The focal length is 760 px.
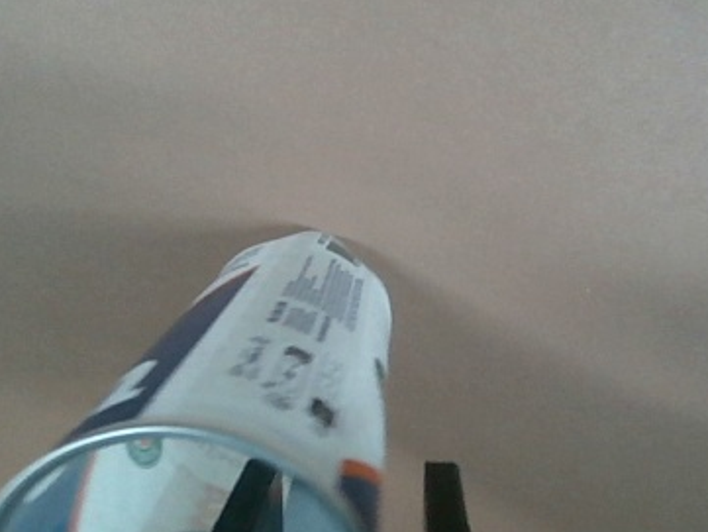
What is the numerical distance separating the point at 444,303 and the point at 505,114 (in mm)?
87

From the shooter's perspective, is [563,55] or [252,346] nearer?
[252,346]

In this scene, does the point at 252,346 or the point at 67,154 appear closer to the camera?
the point at 252,346

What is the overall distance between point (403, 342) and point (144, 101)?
0.15 metres

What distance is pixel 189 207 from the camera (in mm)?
336

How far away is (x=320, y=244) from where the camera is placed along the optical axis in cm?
29.7

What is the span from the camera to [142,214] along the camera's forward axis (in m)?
0.34

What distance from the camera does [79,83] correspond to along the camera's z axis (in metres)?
0.33

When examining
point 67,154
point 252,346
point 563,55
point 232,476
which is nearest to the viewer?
point 252,346

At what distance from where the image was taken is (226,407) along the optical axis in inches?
5.60

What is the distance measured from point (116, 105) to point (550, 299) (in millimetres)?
206

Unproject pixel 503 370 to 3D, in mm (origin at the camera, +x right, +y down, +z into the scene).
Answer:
(68, 47, 344)

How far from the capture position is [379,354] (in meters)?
0.24

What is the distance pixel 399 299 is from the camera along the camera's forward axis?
0.34 meters

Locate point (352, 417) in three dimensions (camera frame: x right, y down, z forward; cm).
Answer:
(0.0, 3.2, 16.4)

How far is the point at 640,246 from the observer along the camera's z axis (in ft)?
1.08

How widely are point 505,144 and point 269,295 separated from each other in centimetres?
15.2

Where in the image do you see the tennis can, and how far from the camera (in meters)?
[293,338], 0.184 meters
